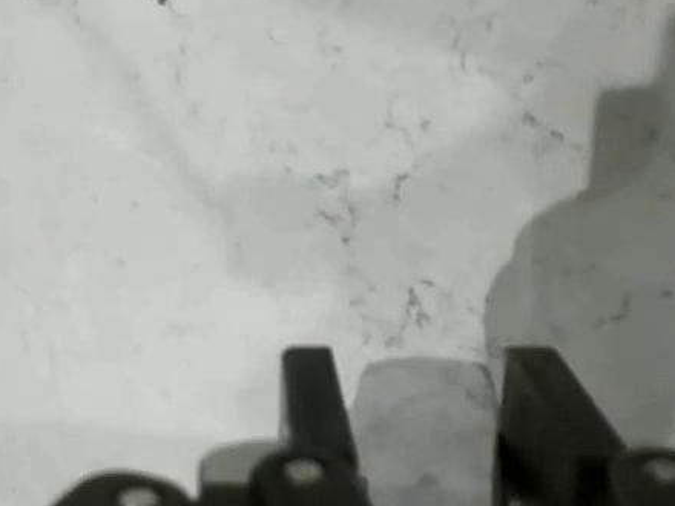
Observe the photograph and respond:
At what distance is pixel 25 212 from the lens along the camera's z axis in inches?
14.31

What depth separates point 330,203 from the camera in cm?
28.8

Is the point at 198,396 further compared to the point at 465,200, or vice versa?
the point at 198,396

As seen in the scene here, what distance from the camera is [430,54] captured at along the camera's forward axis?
10.25 inches

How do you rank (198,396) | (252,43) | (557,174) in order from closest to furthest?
(557,174) < (252,43) < (198,396)

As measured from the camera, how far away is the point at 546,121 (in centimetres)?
24.8

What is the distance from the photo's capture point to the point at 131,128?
0.32 metres

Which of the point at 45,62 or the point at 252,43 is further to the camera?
the point at 45,62

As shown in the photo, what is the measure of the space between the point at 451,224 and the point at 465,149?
0.02 meters

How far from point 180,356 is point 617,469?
0.721ft

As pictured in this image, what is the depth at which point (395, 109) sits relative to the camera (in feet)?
0.88

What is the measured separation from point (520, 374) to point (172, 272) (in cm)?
18.3

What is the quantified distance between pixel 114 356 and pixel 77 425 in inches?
1.48

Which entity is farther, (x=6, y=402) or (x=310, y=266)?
(x=6, y=402)

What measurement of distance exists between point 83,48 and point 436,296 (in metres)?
0.13

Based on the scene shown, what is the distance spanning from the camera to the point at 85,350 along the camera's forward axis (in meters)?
0.36

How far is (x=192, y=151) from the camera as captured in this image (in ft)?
1.02

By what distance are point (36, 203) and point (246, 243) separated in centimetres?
9.0

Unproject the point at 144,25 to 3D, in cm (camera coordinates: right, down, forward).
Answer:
(-5.4, -6.3, 31.0)

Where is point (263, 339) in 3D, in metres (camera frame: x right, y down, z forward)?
(-0.021, 0.024, 0.315)

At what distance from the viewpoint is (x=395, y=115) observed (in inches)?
10.63

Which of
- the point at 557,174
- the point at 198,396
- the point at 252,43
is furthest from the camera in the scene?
the point at 198,396

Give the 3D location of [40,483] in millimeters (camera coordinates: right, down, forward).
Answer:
(-109, 85, 401)
